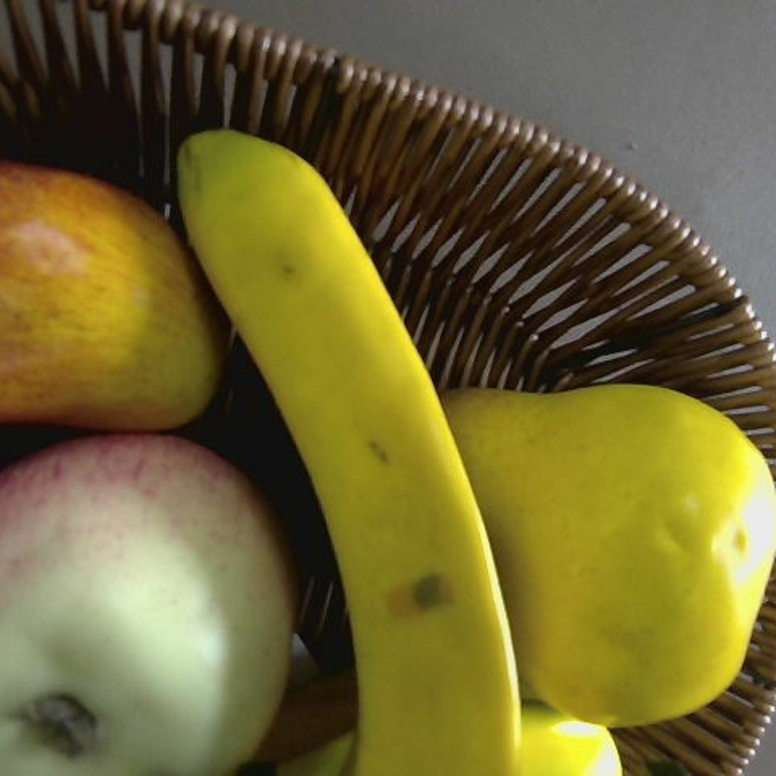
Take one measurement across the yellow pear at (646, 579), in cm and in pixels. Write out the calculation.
Physical span ≈ 7.1 cm
Edges: (593, 389), (685, 714)
Span in pixels = sqrt((685 - 593)^2 + (714 - 389)^2) = 338 px
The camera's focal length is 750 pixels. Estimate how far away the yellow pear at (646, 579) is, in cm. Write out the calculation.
Distance from the camera = focal length * physical span / span in pixels = 750 * 7.1 / 338 = 15.8 cm
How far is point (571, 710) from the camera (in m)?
0.16
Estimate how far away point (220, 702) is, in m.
0.14
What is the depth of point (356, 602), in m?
0.13
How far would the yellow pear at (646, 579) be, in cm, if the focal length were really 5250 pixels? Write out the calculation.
Distance from the camera = focal length * physical span / span in pixels = 5250 * 7.1 / 338 = 110.3 cm
